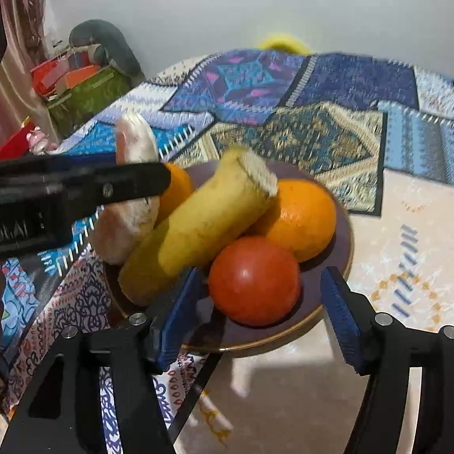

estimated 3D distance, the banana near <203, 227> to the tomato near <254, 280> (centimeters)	4
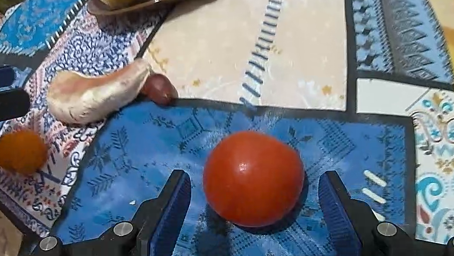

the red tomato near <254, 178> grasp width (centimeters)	5
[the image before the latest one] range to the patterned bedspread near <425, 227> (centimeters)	17
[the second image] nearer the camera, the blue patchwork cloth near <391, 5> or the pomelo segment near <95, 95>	pomelo segment
